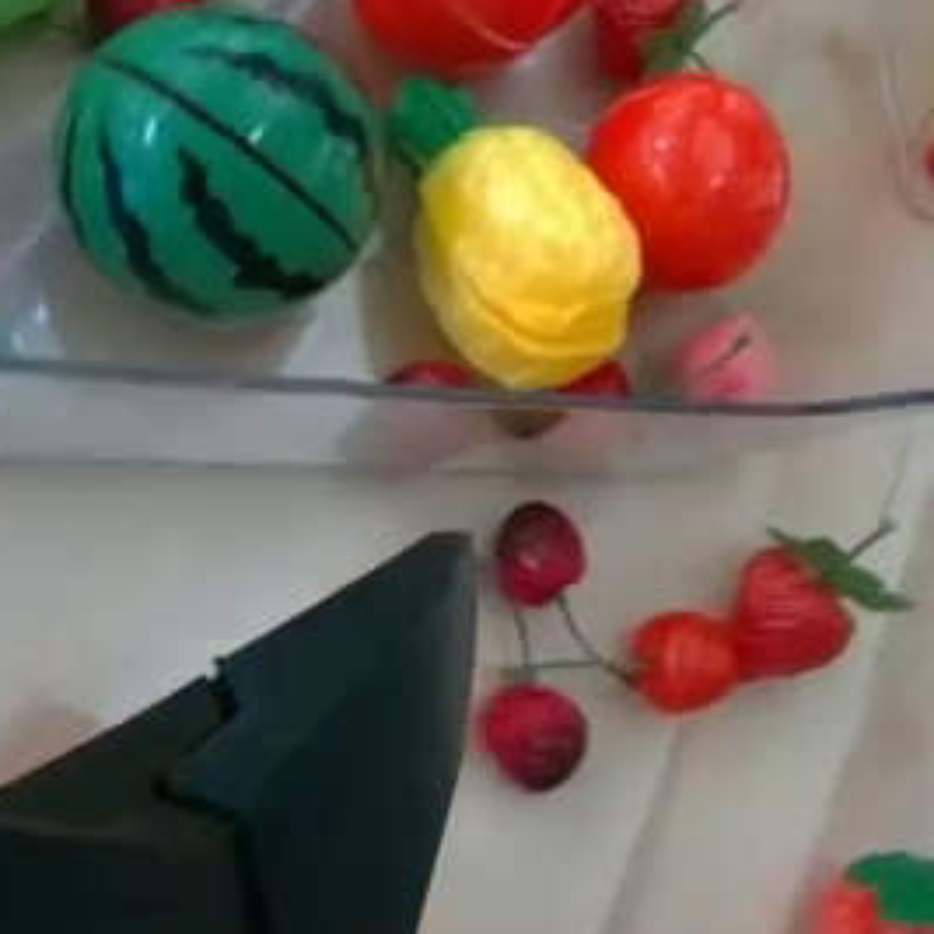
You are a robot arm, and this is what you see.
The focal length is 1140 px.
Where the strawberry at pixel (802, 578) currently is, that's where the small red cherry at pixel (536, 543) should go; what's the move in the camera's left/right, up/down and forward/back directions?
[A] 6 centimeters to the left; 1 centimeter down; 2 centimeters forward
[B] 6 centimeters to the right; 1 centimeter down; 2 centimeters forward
[B] 6 centimeters to the right; 1 centimeter down; 2 centimeters forward
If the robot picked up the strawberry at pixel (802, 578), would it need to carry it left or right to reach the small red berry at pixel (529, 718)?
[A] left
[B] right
[A] left
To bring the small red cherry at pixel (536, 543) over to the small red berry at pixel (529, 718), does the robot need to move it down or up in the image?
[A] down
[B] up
[A] down
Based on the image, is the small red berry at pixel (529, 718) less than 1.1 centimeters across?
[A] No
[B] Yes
[A] No
